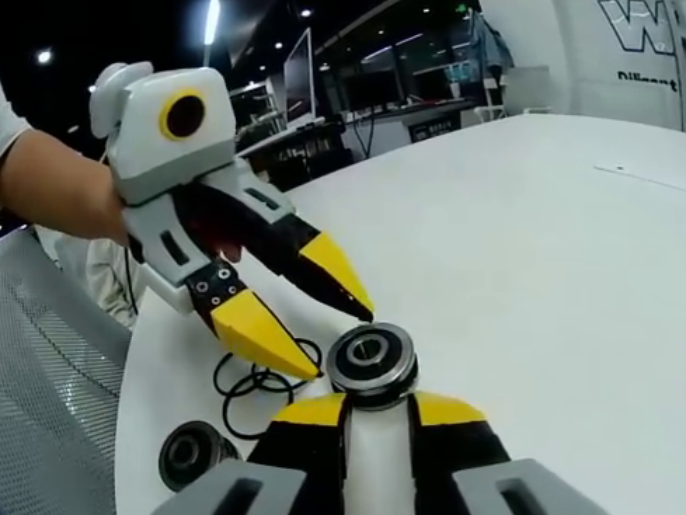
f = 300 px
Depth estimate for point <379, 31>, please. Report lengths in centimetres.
322.2
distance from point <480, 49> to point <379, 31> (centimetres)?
225.3
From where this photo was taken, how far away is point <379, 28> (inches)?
125.6
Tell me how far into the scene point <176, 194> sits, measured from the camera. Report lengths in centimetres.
15.0
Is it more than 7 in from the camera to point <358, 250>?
Yes
